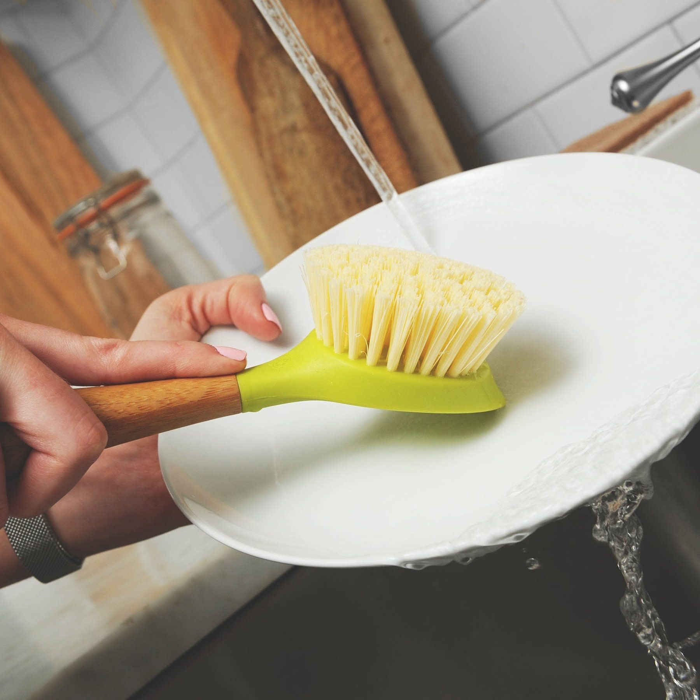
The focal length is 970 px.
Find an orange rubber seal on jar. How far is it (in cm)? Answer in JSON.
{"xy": [102, 206], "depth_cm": 74.6}
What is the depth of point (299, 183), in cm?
70.4
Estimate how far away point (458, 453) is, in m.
0.439
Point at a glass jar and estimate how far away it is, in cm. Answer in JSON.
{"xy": [129, 248], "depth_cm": 79.5}
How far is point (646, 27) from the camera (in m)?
0.637
